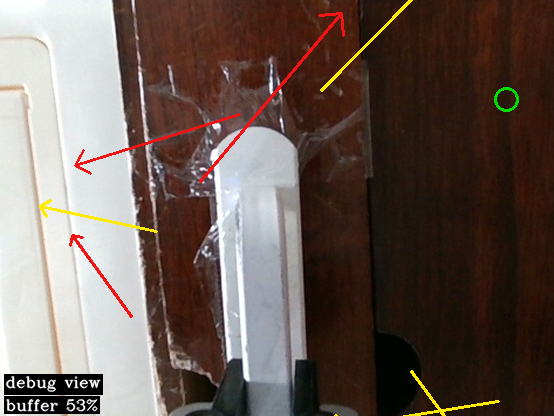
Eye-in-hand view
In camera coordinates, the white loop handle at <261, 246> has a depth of 14.3 centimetres.
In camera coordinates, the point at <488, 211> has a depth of 19.2 centimetres.
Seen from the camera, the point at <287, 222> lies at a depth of 15.1 centimetres.
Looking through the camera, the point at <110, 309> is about 19.7 centimetres away.
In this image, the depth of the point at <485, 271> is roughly 19.4 centimetres.
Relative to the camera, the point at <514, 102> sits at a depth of 18.7 centimetres.
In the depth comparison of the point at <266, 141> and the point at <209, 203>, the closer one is the point at <266, 141>.
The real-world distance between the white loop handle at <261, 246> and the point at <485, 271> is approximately 11.1 centimetres.
